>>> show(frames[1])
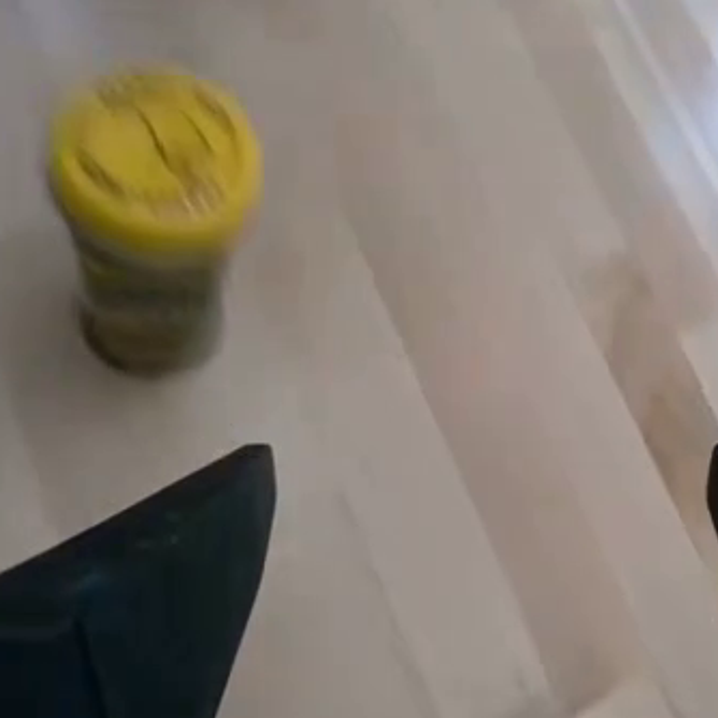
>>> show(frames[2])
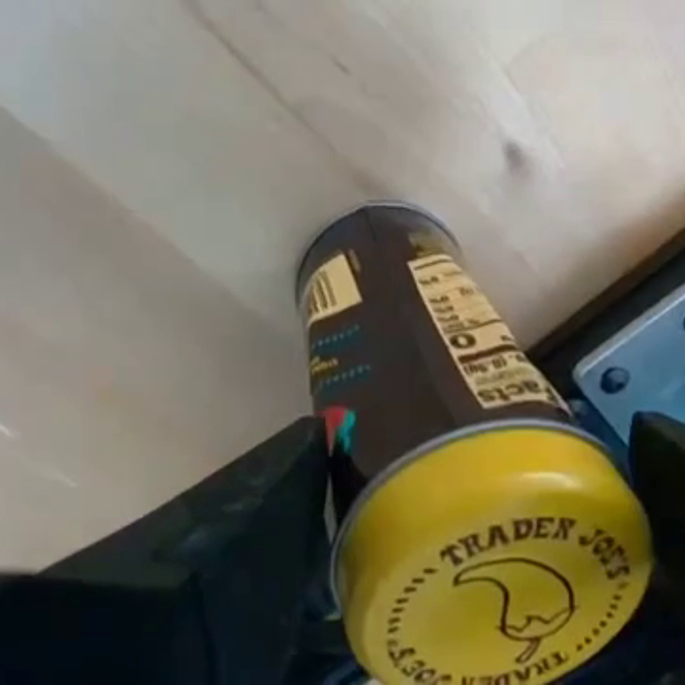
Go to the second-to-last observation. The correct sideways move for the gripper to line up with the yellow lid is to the left.
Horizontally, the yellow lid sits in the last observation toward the right.
